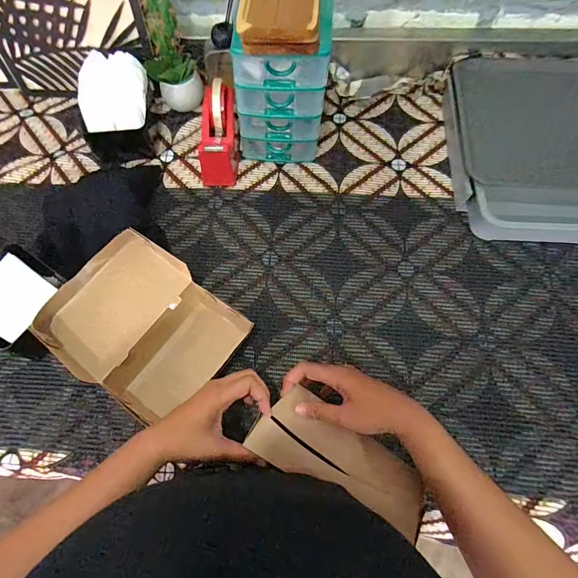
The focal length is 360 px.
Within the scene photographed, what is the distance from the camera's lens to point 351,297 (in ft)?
1.82

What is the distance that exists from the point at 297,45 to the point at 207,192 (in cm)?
26.9

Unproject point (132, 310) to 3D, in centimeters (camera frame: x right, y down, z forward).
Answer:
(-21.6, 3.0, 47.5)

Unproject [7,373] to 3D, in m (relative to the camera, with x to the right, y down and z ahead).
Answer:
(-0.404, 0.121, 0.483)

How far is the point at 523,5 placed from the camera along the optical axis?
62.7 centimetres

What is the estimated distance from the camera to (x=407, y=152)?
668mm

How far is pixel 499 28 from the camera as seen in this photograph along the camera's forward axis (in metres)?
0.66

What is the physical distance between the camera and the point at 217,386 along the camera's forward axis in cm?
37.1

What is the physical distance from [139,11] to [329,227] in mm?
482

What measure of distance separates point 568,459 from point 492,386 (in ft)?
0.36

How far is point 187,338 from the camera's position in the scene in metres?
0.51

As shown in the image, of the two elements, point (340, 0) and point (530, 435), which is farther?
point (340, 0)

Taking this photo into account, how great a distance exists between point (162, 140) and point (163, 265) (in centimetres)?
30.6

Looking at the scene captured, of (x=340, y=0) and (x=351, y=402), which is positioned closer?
(x=351, y=402)

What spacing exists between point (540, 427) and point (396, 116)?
0.56m

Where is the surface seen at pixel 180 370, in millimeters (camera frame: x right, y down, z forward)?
(-159, 118, 508)

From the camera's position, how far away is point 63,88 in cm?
68.8

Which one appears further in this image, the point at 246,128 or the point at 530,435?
the point at 246,128

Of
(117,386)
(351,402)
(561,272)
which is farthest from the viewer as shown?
(561,272)

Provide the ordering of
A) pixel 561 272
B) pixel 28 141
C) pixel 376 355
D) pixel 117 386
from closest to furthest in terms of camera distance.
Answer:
pixel 117 386 < pixel 376 355 < pixel 561 272 < pixel 28 141

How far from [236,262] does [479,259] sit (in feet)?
1.24

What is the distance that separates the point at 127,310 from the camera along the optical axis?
0.47m

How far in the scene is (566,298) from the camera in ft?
1.84
